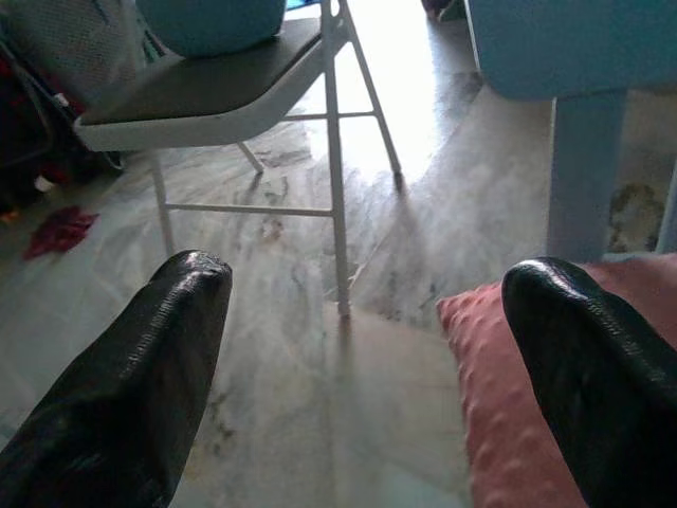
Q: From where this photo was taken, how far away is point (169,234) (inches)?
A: 36.8 in
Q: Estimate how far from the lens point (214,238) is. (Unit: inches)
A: 40.7 in
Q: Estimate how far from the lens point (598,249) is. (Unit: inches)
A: 14.6 in
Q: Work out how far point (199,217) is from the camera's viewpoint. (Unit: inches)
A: 43.5 in
